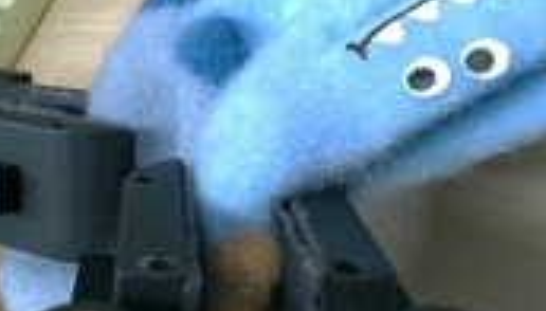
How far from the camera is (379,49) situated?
0.090 m

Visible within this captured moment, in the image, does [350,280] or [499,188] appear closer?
[350,280]

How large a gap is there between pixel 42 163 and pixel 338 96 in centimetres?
4.2

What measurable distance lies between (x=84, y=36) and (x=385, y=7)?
0.724ft

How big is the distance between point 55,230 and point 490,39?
2.42 inches

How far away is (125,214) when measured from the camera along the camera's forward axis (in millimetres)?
83

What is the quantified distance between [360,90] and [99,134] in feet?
0.119

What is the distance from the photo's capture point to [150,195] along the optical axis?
88 millimetres

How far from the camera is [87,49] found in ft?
0.922

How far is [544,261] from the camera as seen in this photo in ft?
0.471

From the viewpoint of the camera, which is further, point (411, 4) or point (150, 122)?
point (150, 122)

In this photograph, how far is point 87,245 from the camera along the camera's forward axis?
3.79 inches

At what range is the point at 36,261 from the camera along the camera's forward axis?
0.384ft

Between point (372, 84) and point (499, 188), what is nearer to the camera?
point (372, 84)

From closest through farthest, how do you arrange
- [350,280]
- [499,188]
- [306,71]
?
1. [350,280]
2. [306,71]
3. [499,188]

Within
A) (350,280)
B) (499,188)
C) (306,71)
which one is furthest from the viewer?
(499,188)

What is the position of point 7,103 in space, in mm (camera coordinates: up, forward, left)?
(12, 144, 58)

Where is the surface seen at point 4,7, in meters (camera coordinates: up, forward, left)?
(0.068, 0.300, 0.122)

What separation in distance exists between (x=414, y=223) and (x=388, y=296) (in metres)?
0.087

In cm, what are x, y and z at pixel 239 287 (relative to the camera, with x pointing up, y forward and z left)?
(-1.7, 8.9, 0.5)

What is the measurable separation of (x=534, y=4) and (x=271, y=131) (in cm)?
3.3

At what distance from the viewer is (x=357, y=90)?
0.090 metres

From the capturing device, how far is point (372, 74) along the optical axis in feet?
0.295
